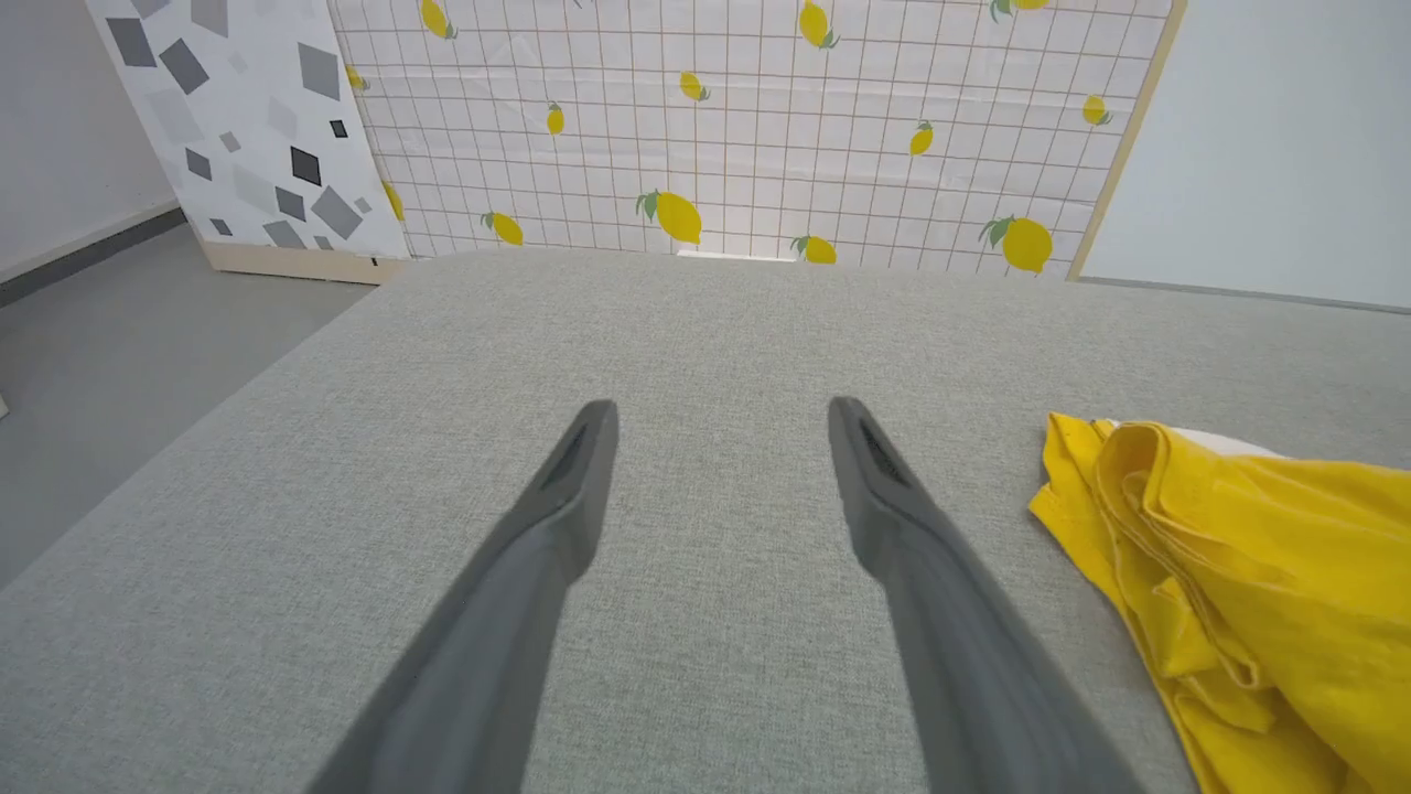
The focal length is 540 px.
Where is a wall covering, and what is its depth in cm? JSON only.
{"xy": [884, 133], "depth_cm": 81.4}
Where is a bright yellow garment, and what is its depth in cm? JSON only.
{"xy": [1241, 553], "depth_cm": 16.4}
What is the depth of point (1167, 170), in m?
0.921
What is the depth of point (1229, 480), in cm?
19.1
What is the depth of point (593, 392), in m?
0.298
